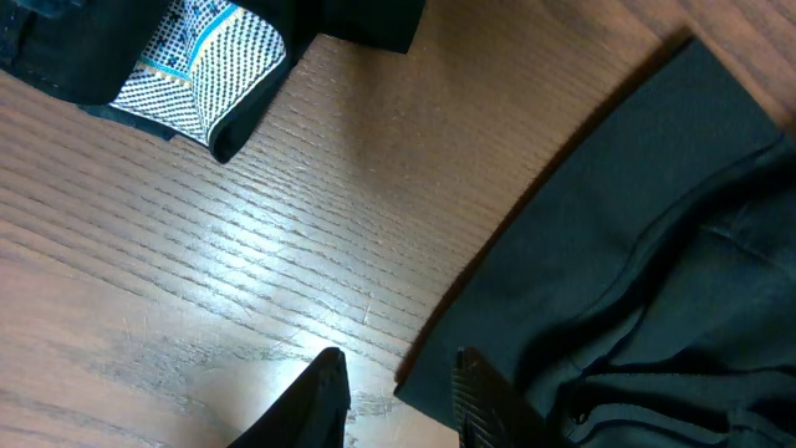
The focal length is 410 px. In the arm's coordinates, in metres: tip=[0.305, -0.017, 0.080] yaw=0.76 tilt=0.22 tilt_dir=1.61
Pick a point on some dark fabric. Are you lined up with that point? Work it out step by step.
Dark fabric: pixel (623, 306)
Spot straight below the gripper: (369, 241)
Gap right in the image ≈ 0.122 m
Gap up in the image ≈ -0.033 m
Image right, in the arm's axes = (cos(yaw), sin(yaw)) = (cos(0.76), sin(0.76)) = (0.725, 0.689)
Image up, in the arm's axes = (-sin(yaw), cos(yaw)) = (-0.689, 0.725)
Move = gap right * image right + gap up * image up = 0.122 * (0.725, 0.689) + (-0.033) * (-0.689, 0.725) = (0.111, 0.060) m
New position = tip + move = (0.305, -0.017) + (0.111, 0.060) = (0.416, 0.043) m
Length of the move = sqrt(0.111^2 + 0.060^2) = 0.126 m
Lined up (within 0.02 m)? 0.126 >= 0.02, so no
